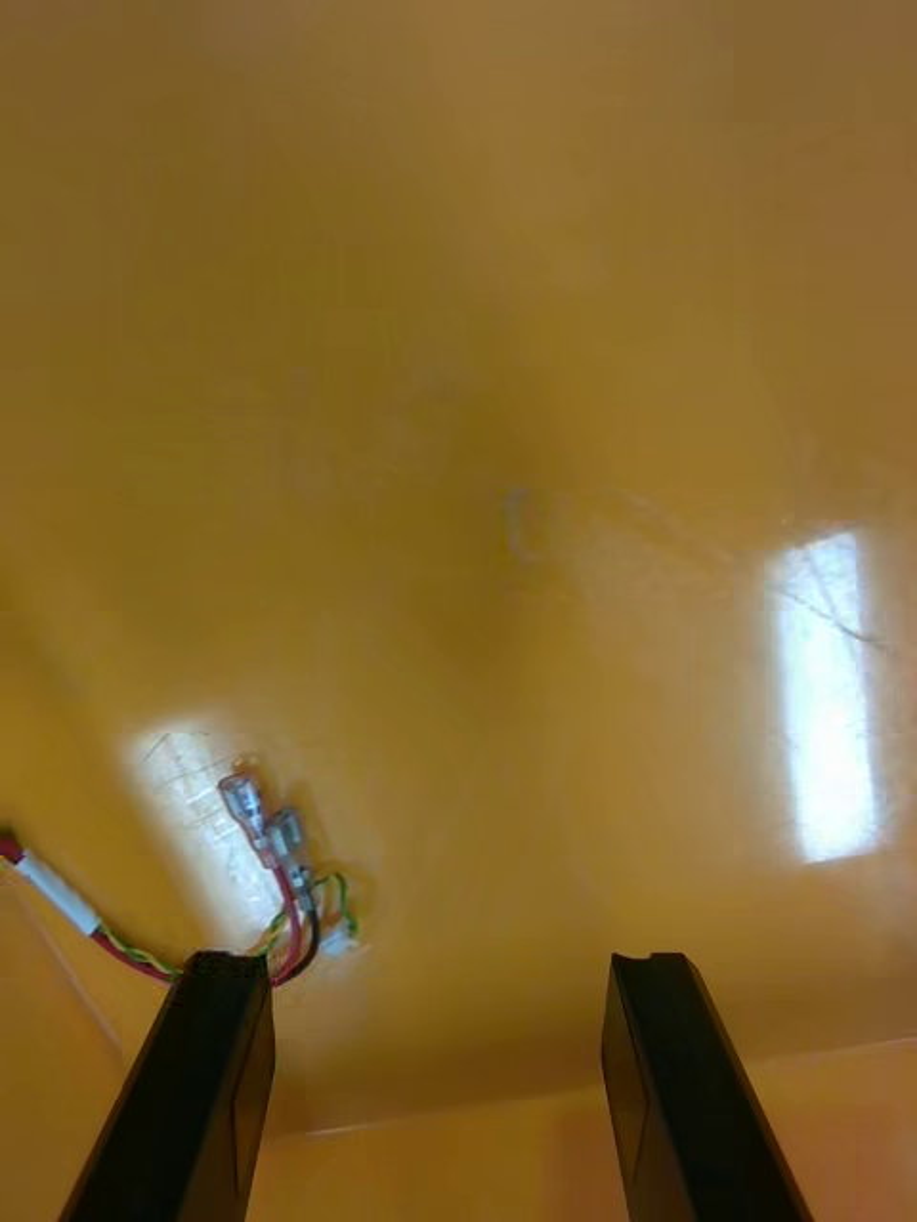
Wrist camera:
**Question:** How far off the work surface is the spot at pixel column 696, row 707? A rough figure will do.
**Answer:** It's 0 inches up.

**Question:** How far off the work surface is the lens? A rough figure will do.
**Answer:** The camera is at 5 inches.

